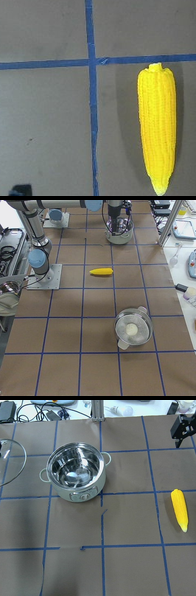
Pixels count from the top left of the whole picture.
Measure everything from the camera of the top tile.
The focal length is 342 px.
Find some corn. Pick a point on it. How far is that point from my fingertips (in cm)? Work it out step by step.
Where the fingertips would meet: pixel (134, 190), depth ≈ 16.0 cm
Corn: pixel (157, 124), depth ≈ 45.4 cm
Forward = object depth − fingertip depth = 45.4 − 16.0 = 29.4 cm
Right of the fingertips ≈ 5.2 cm
Down from the fingertips ≈ 1.8 cm
Straight-line distance = √(forward² + right² + down²) = √(29.4² + 5.2² + 1.8²) = 29.9 cm
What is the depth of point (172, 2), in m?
0.477
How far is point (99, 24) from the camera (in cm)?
47.8
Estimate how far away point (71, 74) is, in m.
0.485
